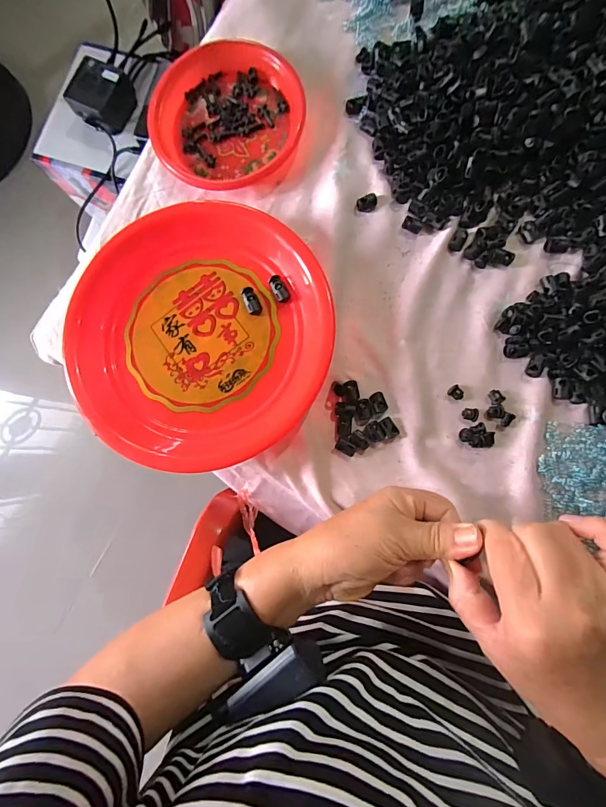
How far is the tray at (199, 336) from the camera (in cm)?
39.0
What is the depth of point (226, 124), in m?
0.405
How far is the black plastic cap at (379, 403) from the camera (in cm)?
37.5
